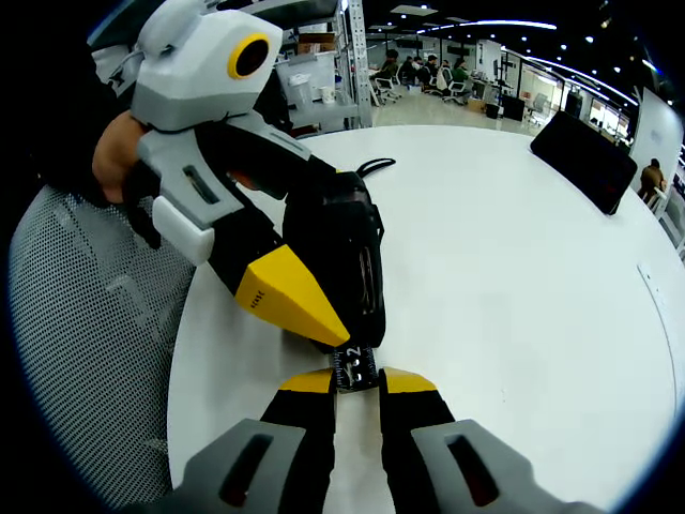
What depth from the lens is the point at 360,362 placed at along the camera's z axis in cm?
11.3

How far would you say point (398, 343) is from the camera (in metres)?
0.136

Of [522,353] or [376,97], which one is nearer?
[522,353]

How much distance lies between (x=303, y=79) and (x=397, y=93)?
4.196m

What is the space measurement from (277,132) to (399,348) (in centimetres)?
17.2

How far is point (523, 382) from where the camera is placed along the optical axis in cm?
10.2

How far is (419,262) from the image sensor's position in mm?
176

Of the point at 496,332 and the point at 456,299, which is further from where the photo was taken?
the point at 456,299

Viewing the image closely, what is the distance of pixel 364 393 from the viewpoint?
118mm

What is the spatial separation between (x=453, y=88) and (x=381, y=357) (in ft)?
17.407

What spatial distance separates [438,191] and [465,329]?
0.164 m

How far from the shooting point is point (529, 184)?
0.243m

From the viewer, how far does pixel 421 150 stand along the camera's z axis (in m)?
0.314

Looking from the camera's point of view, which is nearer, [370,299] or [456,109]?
[370,299]

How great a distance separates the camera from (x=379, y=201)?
232 millimetres

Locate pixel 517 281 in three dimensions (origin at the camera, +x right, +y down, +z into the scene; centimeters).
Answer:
(13.8, 1.5, 15.2)

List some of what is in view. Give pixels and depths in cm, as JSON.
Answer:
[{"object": "blade", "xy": [354, 366], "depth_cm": 11.1}]

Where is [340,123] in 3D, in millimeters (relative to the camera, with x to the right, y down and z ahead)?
(-50, -660, 929)
